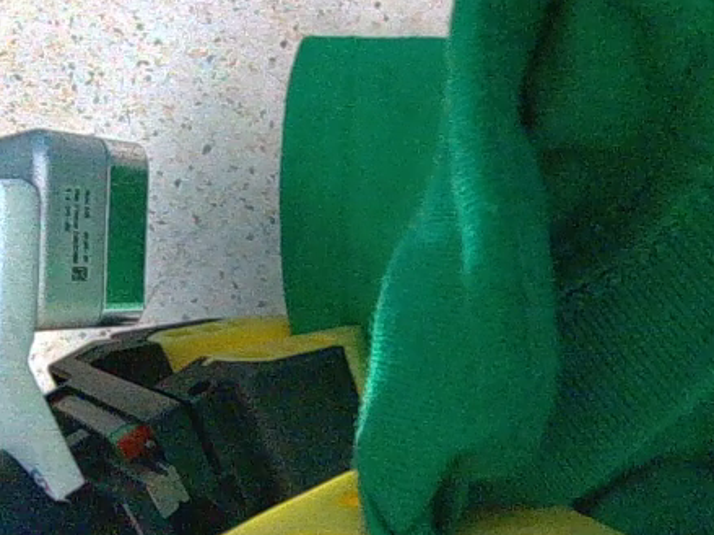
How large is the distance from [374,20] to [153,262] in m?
0.129

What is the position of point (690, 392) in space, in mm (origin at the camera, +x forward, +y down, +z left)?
(80, 16, -44)

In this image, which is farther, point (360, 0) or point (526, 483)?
point (360, 0)

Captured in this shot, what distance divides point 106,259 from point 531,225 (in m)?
0.102

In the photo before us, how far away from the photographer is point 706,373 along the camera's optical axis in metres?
0.079

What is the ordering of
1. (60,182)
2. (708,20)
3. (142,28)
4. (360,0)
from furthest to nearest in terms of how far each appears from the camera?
(142,28)
(360,0)
(60,182)
(708,20)

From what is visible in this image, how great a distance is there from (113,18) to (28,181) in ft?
0.458

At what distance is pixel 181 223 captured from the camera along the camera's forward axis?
25.3 centimetres

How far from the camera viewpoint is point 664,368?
80mm

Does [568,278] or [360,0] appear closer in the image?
[568,278]

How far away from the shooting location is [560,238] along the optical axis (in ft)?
0.277

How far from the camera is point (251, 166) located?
237 mm

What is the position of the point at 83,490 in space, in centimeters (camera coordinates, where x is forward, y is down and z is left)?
(14.5, 4.9, 6.0)

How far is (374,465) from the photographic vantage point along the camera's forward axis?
72 mm

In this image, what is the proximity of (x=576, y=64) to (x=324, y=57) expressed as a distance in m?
0.146

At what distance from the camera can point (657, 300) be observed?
0.080 m

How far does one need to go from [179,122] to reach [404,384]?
200 millimetres

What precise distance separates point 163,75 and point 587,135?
20.1 centimetres

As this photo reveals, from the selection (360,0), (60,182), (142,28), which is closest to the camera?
(60,182)

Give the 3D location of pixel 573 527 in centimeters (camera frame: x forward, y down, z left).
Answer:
(7.0, 2.9, -2.4)

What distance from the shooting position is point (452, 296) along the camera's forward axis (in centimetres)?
7.3

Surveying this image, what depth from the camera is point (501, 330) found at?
0.231ft

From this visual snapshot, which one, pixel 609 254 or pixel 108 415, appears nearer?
pixel 609 254
